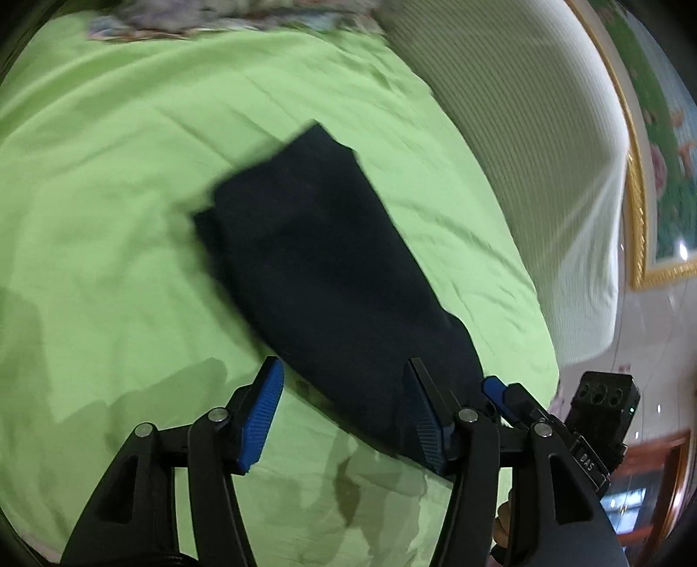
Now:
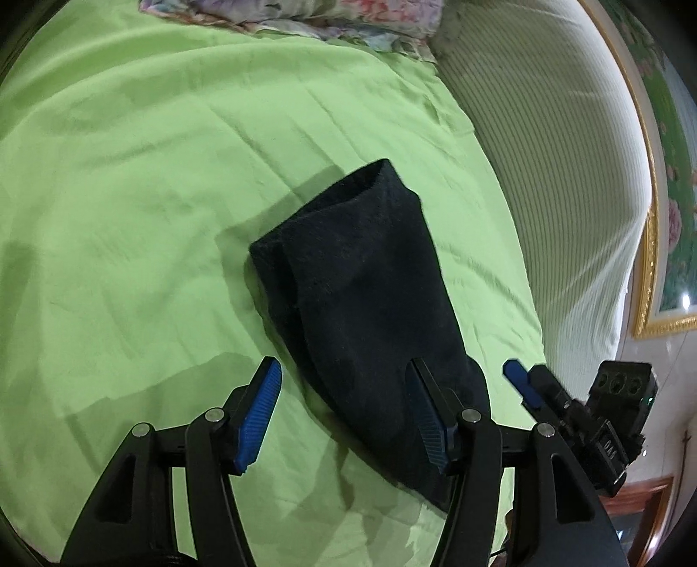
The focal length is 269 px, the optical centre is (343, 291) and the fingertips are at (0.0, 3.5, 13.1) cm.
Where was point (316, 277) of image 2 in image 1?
[245, 230]
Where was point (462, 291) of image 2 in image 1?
[434, 248]
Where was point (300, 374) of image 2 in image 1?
[251, 332]
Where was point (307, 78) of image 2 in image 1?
[242, 66]
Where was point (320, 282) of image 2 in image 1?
[248, 235]
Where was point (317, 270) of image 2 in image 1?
[245, 224]
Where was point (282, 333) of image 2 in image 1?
[229, 292]
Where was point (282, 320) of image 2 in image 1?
[222, 275]
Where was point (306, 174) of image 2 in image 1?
[244, 149]
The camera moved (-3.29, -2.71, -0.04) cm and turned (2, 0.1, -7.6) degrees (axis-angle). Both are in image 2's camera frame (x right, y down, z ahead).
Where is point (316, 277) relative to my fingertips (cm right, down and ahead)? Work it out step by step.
In image 1: (245, 230)
Lens distortion: too large to triangulate
Depth ≈ 14.2 cm
Right of the camera = (x - centre x) × depth / focal length = (316 - 343) × 14.2 / 269 = -1.4 cm
Down from the camera = (y - centre y) × depth / focal length = (277 - 291) × 14.2 / 269 = -0.7 cm
From the fingertips = (right, down, depth) - fingertips = (-1.4, -0.7, 14.2) - (0.0, 3.5, 13.1) = (-1.4, -4.2, 1.1) cm
Between the fingers? no
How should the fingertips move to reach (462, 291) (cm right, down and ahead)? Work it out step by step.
In image 1: (434, 248)
Lens distortion: too large to triangulate
Depth ≈ 28.8 cm
Right of the camera ≈ 13.7 cm
Down from the camera ≈ 0.0 cm
From the fingertips = (right, down, depth) - fingertips = (13.7, 0.0, 28.8) - (0.0, 3.5, 13.1) = (13.7, -3.5, 15.7) cm
Between the fingers? no
